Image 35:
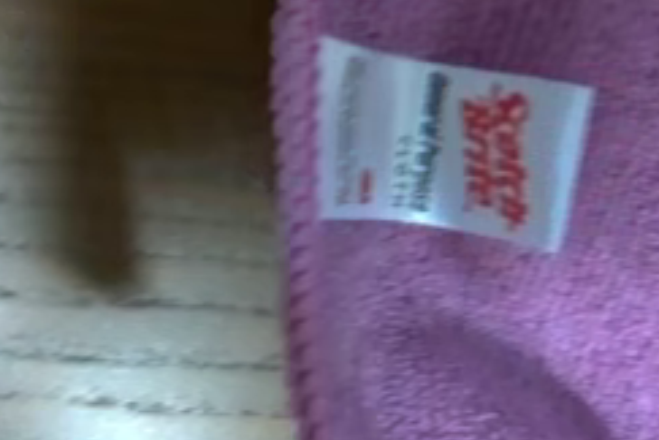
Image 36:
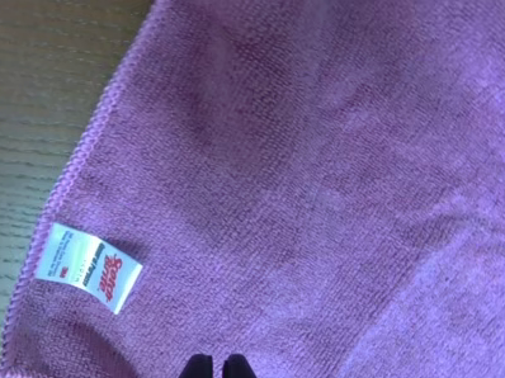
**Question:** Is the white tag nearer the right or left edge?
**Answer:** Left.

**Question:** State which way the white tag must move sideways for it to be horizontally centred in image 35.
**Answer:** Left.

